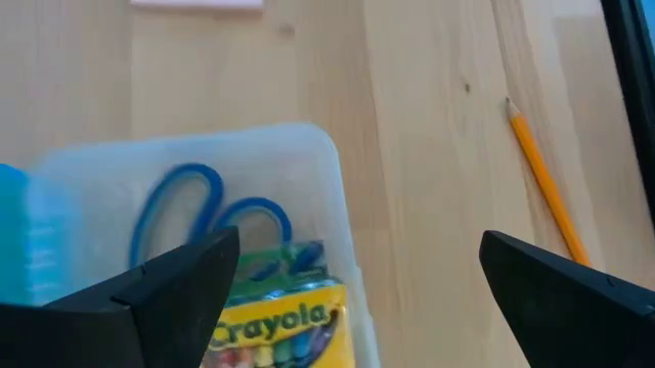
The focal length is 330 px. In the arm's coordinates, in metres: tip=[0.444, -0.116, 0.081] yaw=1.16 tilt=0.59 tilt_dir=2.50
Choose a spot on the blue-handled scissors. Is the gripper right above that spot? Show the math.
Blue-handled scissors: at (211, 220)
Going straight down, the gripper lands at: (329, 251)
Gap right in the picture ≈ -0.063 m
Gap up in the picture ≈ 0.016 m
Picture right, in the arm's axes = (cos(yaw), sin(yaw)) = (cos(1.16), sin(1.16)) = (0.399, 0.917)
Picture up, in the arm's axes = (-sin(yaw), cos(yaw)) = (-0.917, 0.399)
Move = gap right × picture right + gap up × picture up = -0.063 × (0.399, 0.917) + 0.016 × (-0.917, 0.399) = (-0.040, -0.051) m
Goal = tip + move = (0.444, -0.116) + (-0.040, -0.051) = (0.404, -0.167) m
Distance to move = √((-0.040)² + (-0.051)²) = 0.065 m
Lined up (within 0.02 m)? 0.065 ≥ 0.02, so no
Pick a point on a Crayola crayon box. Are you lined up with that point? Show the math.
Crayola crayon box: at (276, 333)
Going straight down, the gripper lands at: (329, 251)
Gap right in the picture ≈ -0.026 m
Gap up in the picture ≈ -0.034 m
Picture right, in the arm's axes = (cos(yaw), sin(yaw)) = (cos(1.16), sin(1.16)) = (0.399, 0.917)
Picture up, in the arm's axes = (-sin(yaw), cos(yaw)) = (-0.917, 0.399)
Move = gap right × picture right + gap up × picture up = -0.026 × (0.399, 0.917) + (-0.034) × (-0.917, 0.399) = (0.021, -0.037) m
Goal = tip + move = (0.444, -0.116) + (0.021, -0.037) = (0.465, -0.153) m
Distance to move = √(0.021² + (-0.037)²) = 0.043 m
Lined up (within 0.02 m)? 0.043 ≥ 0.02, so no
